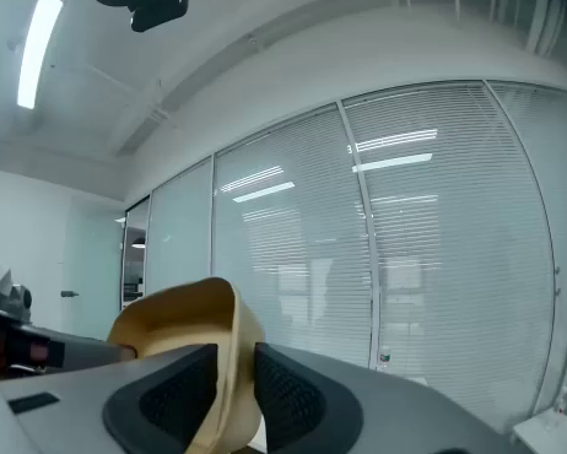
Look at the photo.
> Tell me the distance between the camera and the spot at <311, 152>. Answer in feet.
3.9
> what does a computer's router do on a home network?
passes data between devices and the internet
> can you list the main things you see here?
yellowish container, gripper fingers, glass partition, blinds, ceiling light, door
> Please report the distance between the lens and the container located at <176, 314>. Answer in feet.
0.4
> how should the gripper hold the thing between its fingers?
pinch its wall gently but firmly
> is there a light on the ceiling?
yes, there's a long bright light up on the ceiling.
